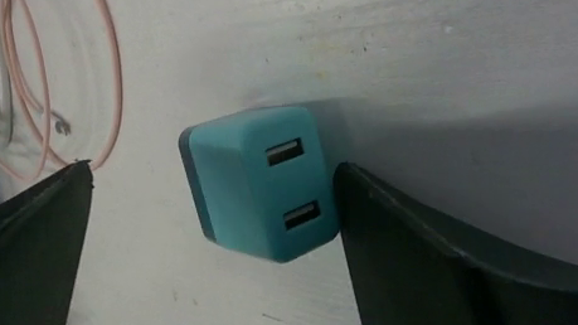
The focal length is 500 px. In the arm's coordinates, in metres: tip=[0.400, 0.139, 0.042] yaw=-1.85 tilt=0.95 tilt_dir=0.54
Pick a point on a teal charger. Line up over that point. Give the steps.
Teal charger: pixel (261, 185)
Going straight down, the gripper lands at: (212, 174)
Error right in the image ≈ 0.022 m
Error up in the image ≈ 0.004 m
Image right, in the arm's axes = (cos(yaw), sin(yaw)) = (cos(-1.85), sin(-1.85)) = (-0.276, -0.961)
Image up, in the arm's axes = (-sin(yaw), cos(yaw)) = (0.961, -0.276)
Move = error right * image right + error up * image up = 0.022 * (-0.276, -0.961) + 0.004 * (0.961, -0.276) = (-0.002, -0.022) m
Target = tip + move = (0.400, 0.139) + (-0.002, -0.022) = (0.398, 0.117) m
Length of the move = sqrt((-0.002)^2 + (-0.022)^2) = 0.022 m
Lined up to begin with (within 0.02 m)? 0.022 >= 0.02, so no
